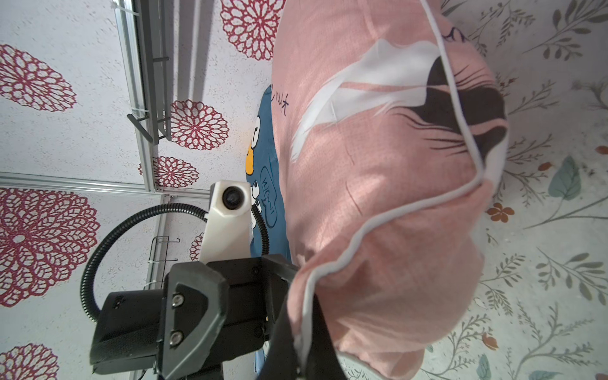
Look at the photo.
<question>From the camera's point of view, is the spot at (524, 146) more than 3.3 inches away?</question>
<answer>Yes.</answer>
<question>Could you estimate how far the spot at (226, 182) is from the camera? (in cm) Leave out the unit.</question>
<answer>20.4</answer>
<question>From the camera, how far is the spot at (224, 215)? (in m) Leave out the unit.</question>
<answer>0.200</answer>
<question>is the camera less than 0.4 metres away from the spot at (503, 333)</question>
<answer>Yes.</answer>
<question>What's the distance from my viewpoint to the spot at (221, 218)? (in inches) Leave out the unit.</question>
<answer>7.9</answer>
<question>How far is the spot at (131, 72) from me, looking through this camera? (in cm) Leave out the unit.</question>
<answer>48.8</answer>
